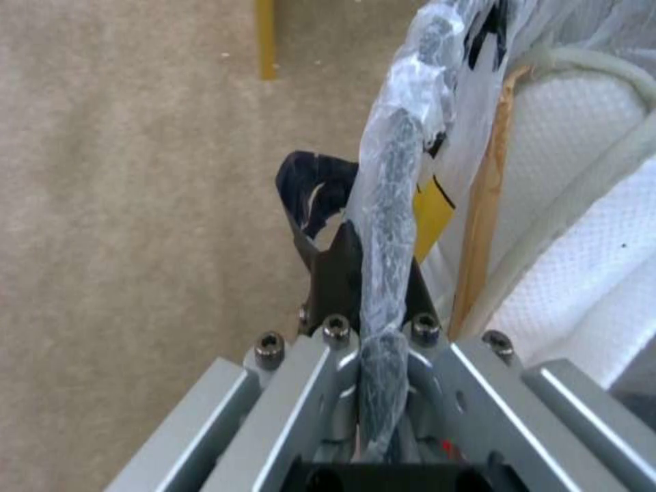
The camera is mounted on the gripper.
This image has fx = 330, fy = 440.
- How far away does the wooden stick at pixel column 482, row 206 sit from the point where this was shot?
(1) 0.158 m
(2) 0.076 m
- 1
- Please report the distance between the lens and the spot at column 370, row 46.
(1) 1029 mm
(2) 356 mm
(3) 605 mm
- 3
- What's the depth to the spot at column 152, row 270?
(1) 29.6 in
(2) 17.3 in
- 2
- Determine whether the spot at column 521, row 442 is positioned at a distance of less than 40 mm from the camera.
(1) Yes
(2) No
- 2
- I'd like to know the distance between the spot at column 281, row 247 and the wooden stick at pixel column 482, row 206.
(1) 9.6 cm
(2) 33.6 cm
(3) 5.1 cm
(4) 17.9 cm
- 2
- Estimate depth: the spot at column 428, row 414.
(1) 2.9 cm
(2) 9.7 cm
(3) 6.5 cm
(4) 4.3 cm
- 2
